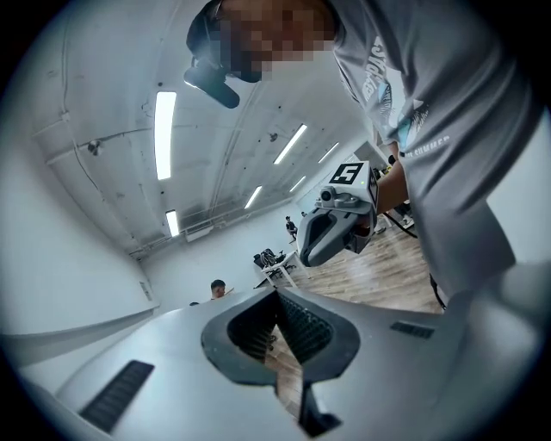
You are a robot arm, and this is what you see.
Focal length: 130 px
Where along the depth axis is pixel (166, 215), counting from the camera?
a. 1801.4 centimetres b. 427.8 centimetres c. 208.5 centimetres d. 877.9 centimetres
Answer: c.
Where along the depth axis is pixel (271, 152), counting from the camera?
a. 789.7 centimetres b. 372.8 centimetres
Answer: b.
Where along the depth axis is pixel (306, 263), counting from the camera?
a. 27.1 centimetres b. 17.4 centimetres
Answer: b.
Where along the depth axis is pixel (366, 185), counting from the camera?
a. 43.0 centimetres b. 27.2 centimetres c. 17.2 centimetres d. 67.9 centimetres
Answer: c.
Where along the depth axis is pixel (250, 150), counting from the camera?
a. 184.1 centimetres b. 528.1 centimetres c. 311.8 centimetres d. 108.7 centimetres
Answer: c.
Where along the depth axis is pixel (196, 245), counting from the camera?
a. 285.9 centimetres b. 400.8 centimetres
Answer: b.
